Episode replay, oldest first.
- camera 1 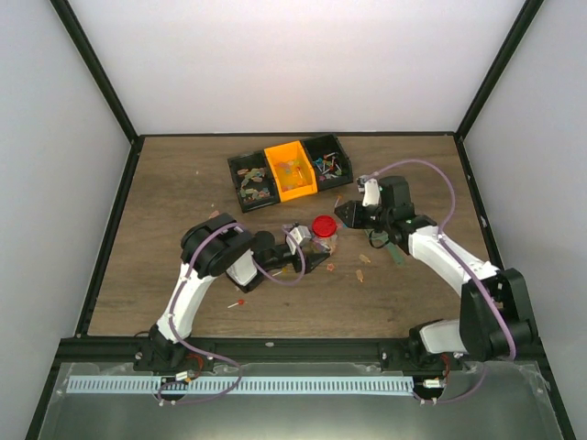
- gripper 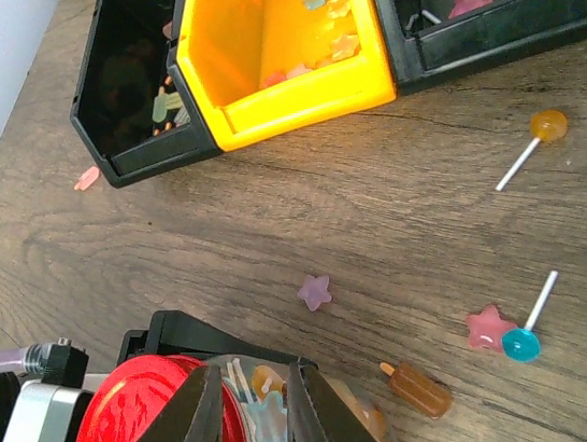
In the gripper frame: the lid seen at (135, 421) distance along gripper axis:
1.6 centimeters.
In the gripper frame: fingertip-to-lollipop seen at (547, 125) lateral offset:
Right by 13.8 centimeters.
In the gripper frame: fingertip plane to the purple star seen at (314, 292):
14.0 centimeters.
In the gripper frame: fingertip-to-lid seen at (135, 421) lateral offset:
Left by 3.4 centimeters.
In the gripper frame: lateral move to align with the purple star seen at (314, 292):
Right by 3.7 centimeters.
